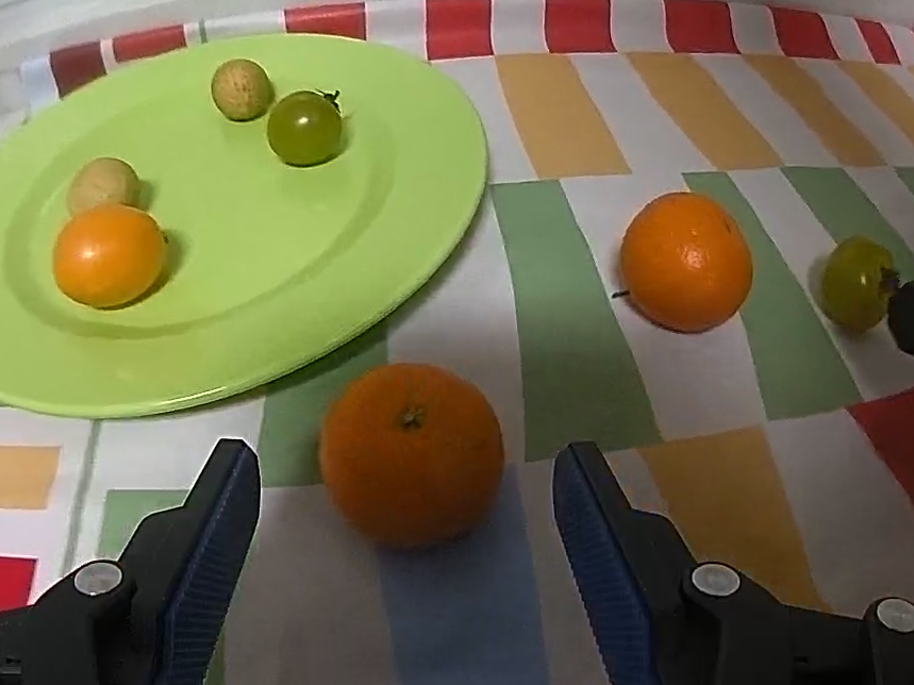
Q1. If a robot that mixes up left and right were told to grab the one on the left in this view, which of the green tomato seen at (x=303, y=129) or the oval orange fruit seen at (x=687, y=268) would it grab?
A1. The oval orange fruit.

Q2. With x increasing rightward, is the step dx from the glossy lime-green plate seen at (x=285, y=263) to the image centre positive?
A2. Yes.

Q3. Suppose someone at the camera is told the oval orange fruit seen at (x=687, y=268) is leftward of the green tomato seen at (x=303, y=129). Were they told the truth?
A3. No.

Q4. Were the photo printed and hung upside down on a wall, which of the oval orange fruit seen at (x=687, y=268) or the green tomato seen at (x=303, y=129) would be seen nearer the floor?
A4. The green tomato.

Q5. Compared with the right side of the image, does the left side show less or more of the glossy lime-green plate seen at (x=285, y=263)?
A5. More.

